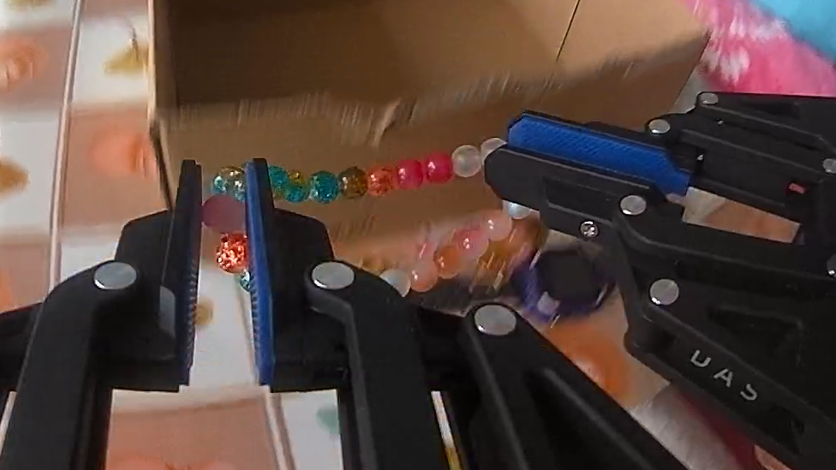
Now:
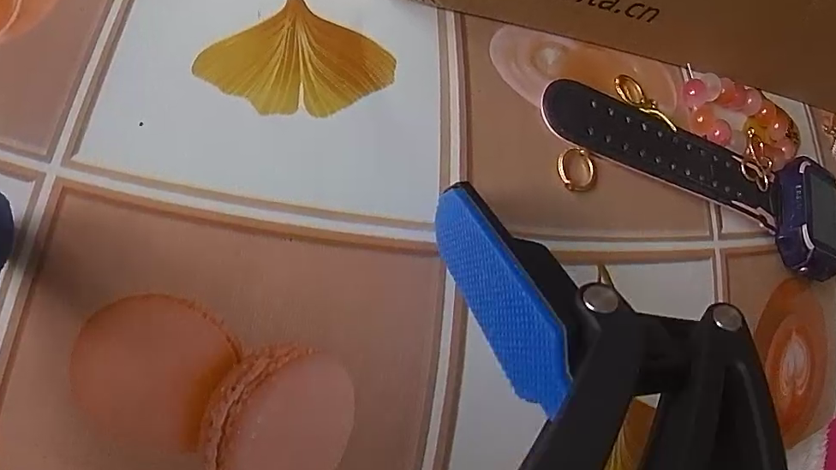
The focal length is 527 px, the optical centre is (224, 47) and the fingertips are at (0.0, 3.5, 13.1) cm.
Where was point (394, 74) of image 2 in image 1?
[213, 315]
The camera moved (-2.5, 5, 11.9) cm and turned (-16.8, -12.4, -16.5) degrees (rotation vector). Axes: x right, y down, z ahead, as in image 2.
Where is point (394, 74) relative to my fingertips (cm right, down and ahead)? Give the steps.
Same point in image 1: (213, 315)
Lens distortion: too large to triangulate
Estimated depth ≈ 13.7 cm
Right of the camera ≈ 4.6 cm
Down from the camera ≈ 0.7 cm
From the fingertips = (right, down, depth) − fingertips = (4.6, 0.7, 13.7) − (0.0, 3.5, 13.1) = (4.6, -2.8, 0.6) cm
Is that point where the fingertips would close? no
